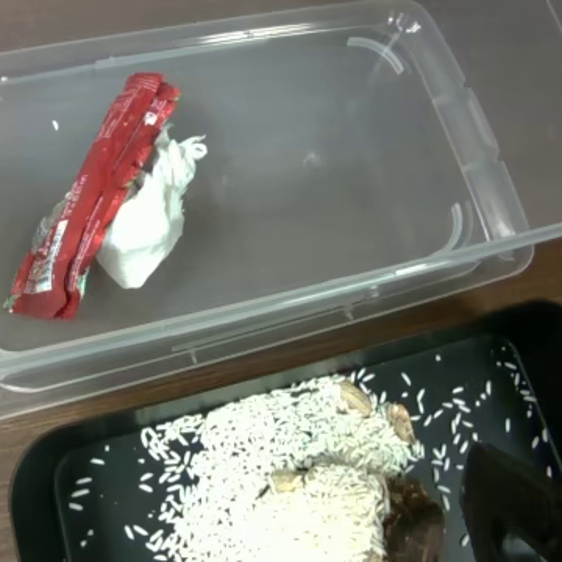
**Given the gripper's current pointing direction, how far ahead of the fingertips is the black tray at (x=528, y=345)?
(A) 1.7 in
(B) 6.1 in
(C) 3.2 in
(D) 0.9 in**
(B)

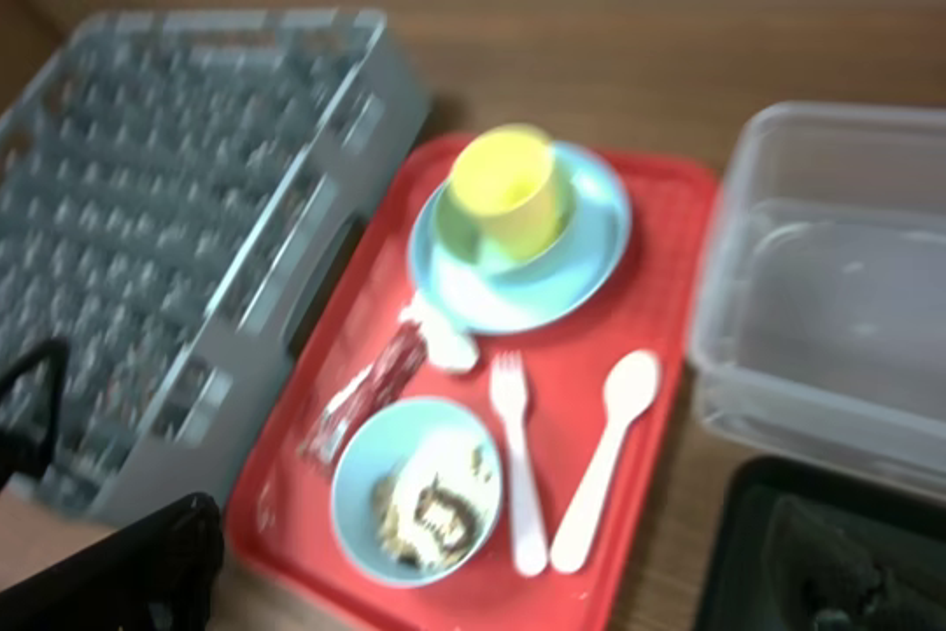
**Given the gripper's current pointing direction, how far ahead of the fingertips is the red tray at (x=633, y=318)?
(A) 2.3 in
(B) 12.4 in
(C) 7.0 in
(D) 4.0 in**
(B)

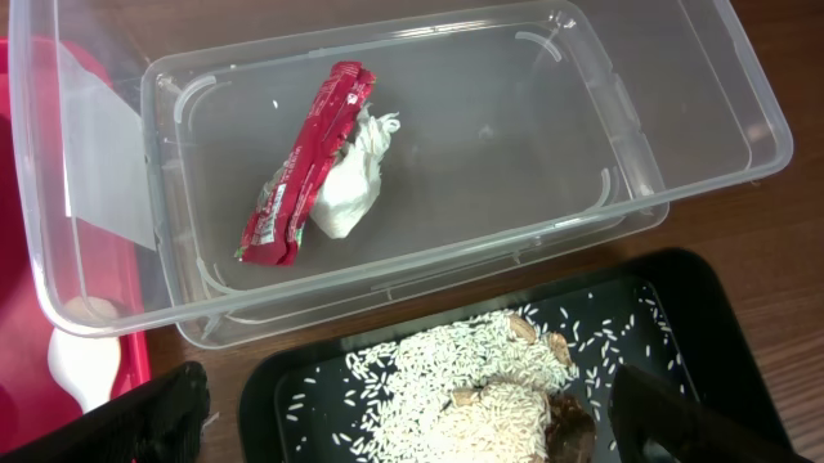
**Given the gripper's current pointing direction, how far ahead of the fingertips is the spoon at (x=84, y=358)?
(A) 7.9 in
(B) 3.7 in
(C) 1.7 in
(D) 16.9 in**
(B)

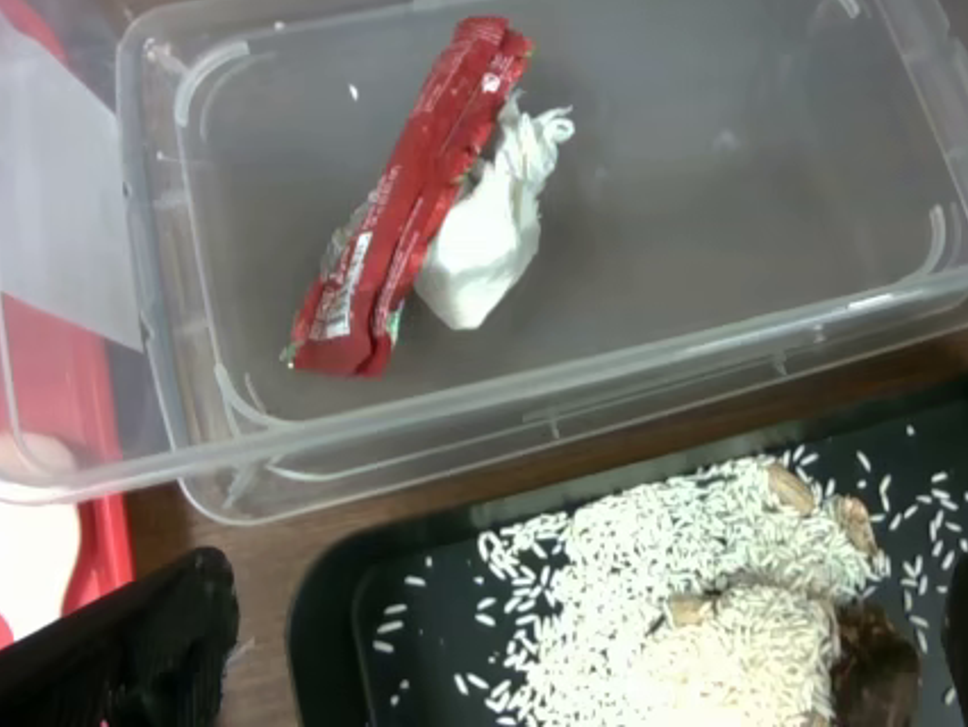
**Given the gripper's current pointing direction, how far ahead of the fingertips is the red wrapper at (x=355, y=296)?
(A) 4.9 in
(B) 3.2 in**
(A)

